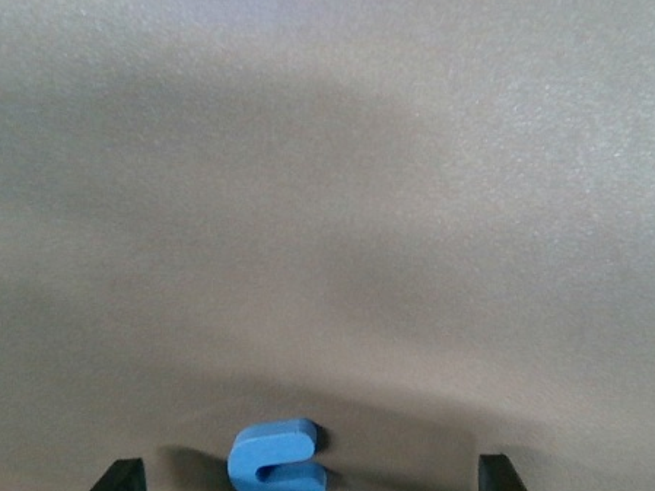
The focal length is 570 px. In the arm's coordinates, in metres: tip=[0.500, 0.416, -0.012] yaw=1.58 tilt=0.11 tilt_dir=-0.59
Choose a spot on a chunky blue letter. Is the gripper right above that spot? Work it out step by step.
Chunky blue letter: at (279, 488)
Where the gripper would land: (313, 463)
Error right in the image ≈ -0.007 m
Error up in the image ≈ 0.003 m
Image right, in the arm's axes = (cos(yaw), sin(yaw)) = (cos(1.58), sin(1.58)) = (-0.009, 1.000)
Image up, in the arm's axes = (-sin(yaw), cos(yaw)) = (-1.000, -0.009)
Move = error right * image right + error up * image up = -0.007 * (-0.009, 1.000) + 0.003 * (-1.000, -0.009) = (-0.003, -0.007) m
Goal = tip + move = (0.500, 0.416) + (-0.003, -0.007) = (0.497, 0.409) m
Distance to move = sqrt((-0.003)^2 + (-0.007)^2) = 0.008 m
Lined up (within 0.02 m)? 0.008 < 0.02, so yes
